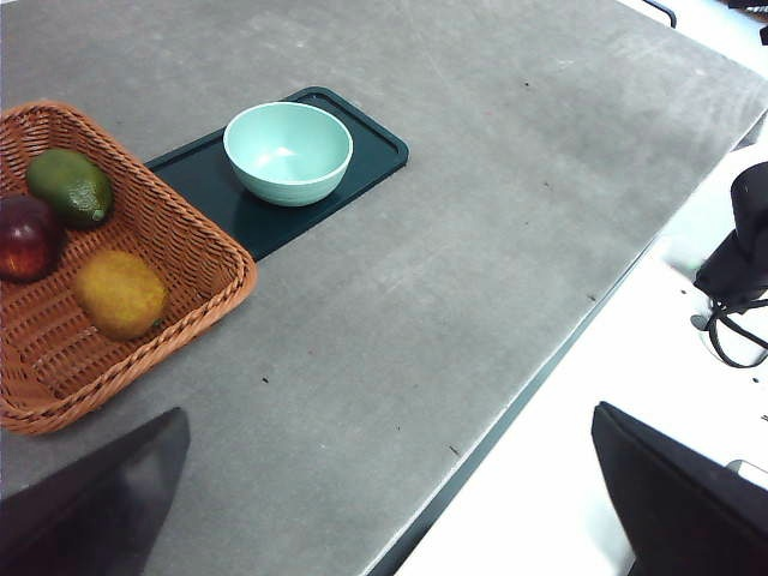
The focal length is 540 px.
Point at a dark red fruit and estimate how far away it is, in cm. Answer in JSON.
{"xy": [27, 235], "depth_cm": 41.2}
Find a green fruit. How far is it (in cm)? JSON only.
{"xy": [70, 184], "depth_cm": 44.7}
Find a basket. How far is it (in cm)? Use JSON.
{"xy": [228, 265], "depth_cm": 42.6}
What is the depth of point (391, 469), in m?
0.405
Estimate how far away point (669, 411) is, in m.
0.469
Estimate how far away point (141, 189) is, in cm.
46.3
